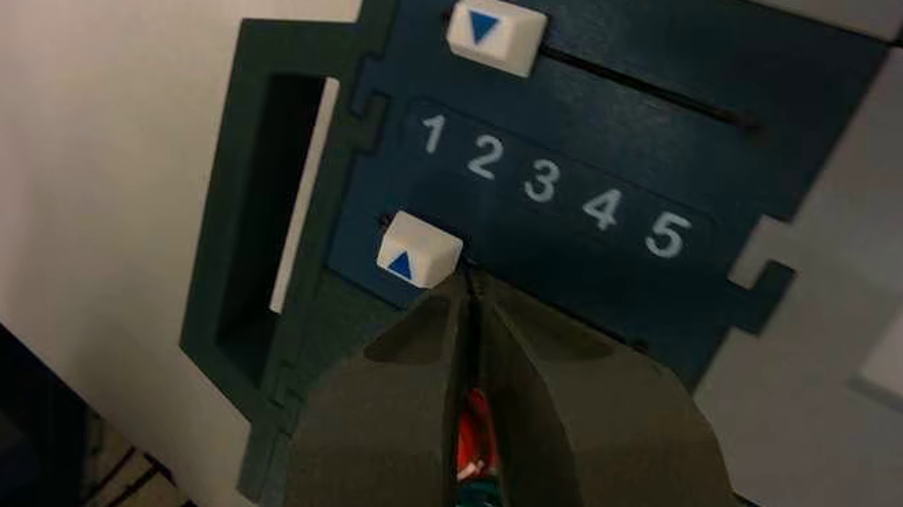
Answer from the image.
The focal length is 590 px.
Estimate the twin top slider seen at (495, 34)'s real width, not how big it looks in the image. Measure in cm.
1.3 centimeters
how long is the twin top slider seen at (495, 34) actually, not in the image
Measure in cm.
1.9 centimeters
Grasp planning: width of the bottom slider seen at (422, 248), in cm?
2.0 centimeters
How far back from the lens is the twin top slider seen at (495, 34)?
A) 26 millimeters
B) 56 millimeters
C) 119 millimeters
C)
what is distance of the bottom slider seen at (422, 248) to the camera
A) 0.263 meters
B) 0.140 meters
B)
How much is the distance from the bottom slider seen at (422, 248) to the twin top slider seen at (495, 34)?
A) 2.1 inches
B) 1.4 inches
A)
